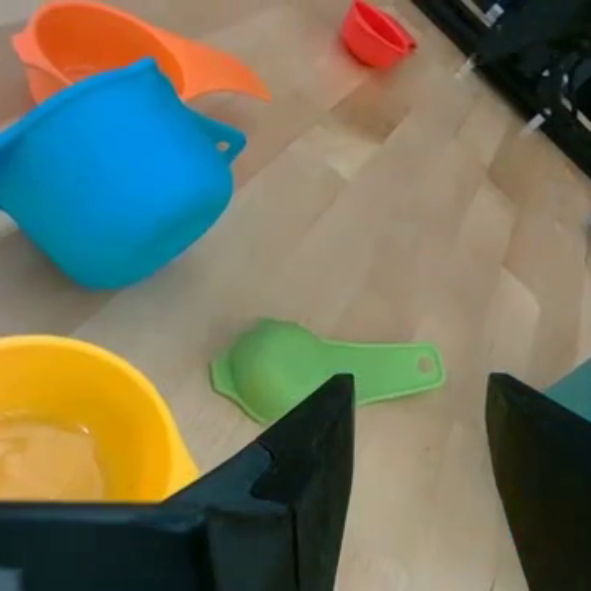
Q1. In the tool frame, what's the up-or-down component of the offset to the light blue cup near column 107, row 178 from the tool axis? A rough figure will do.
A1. Around 3 centimeters up, I think.

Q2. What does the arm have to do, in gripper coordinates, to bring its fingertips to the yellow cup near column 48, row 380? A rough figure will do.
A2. Move 12 centimeters to the left, 3 centimeters down and 6 centimeters forward.

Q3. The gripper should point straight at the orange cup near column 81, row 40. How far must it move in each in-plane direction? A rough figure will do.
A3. 16 centimeters to the left and 9 centimeters up.

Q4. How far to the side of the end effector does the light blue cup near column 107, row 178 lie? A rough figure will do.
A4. 11 centimeters to the left.

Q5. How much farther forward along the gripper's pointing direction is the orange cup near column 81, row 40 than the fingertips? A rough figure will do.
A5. About 20 centimeters along the axis.

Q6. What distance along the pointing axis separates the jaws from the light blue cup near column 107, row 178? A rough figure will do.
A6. Close to 10 centimeters.

